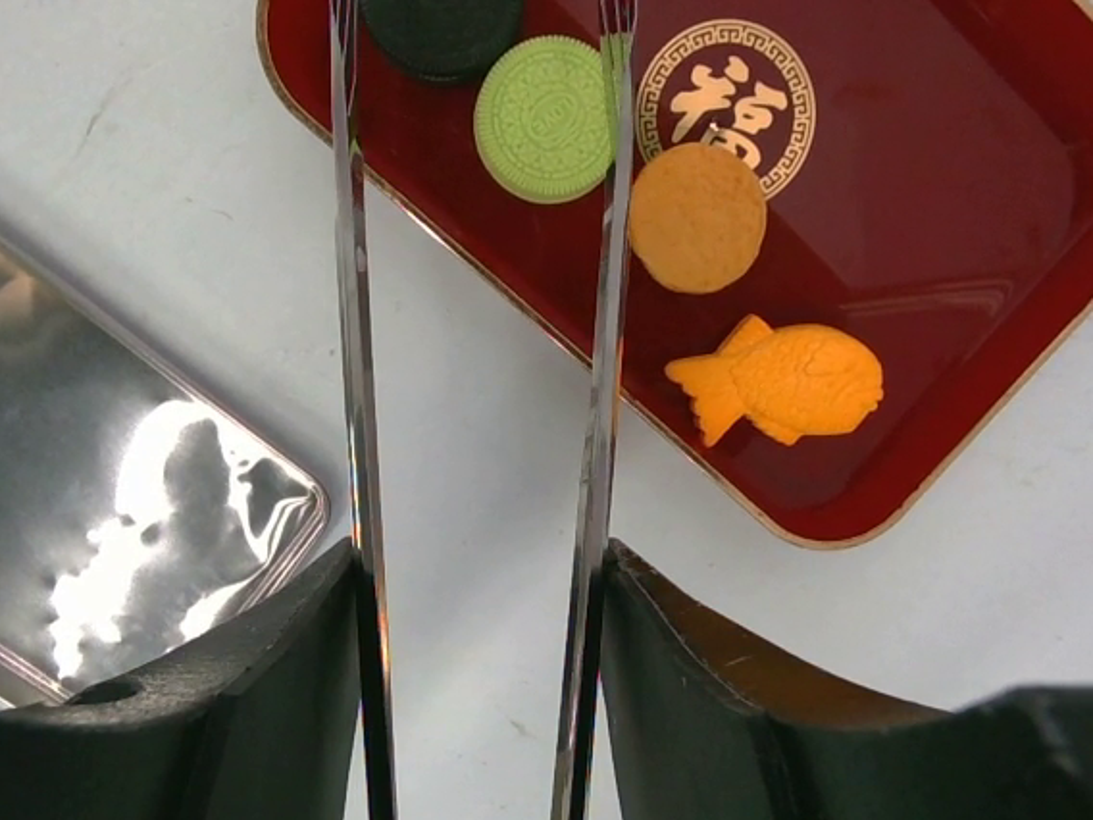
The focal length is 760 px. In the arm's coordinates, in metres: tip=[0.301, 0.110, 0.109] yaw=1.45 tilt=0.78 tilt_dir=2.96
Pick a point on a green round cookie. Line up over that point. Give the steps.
Green round cookie: pixel (545, 116)
Where the gripper would land: (467, 485)
Error right in the picture ≈ 0.023 m
Error up in the picture ≈ 0.108 m
Picture right, in the arm's axes = (cos(yaw), sin(yaw)) = (cos(1.45), sin(1.45)) = (0.121, 0.993)
Picture up, in the arm's axes = (-sin(yaw), cos(yaw)) = (-0.993, 0.121)
Move = error right * picture right + error up * picture up = 0.023 * (0.121, 0.993) + 0.108 * (-0.993, 0.121) = (-0.104, 0.036) m
New position = tip + move = (0.301, 0.110) + (-0.104, 0.036) = (0.197, 0.146) m
Distance to move = sqrt((-0.104)^2 + 0.036^2) = 0.110 m
Lined up before moving (within 0.02 m)? 0.110 >= 0.02, so no
